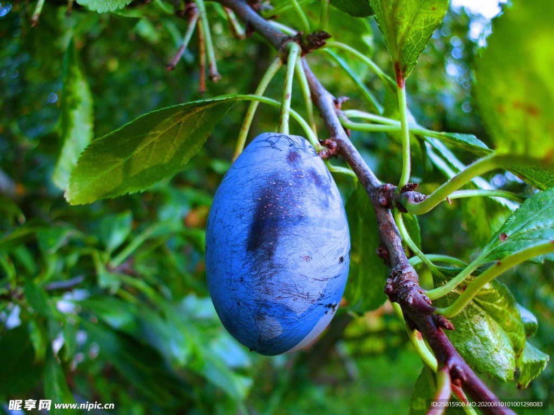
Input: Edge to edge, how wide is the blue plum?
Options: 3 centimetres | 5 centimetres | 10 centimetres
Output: 3 centimetres
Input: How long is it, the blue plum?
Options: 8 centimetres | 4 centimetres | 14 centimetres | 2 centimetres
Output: 4 centimetres
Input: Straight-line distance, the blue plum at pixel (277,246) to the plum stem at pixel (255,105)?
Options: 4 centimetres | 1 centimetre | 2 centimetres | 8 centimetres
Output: 4 centimetres
